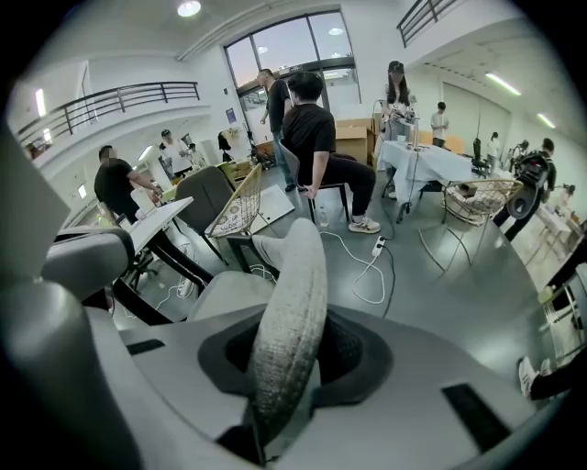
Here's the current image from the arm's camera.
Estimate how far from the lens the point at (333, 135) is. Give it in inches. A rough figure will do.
~31 inches
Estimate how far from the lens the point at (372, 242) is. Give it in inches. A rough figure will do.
~42 inches
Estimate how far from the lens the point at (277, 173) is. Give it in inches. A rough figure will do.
~129 inches
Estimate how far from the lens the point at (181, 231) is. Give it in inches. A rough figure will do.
~84 inches
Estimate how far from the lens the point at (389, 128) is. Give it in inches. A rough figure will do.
~45 inches
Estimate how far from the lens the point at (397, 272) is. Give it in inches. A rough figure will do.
~32 inches
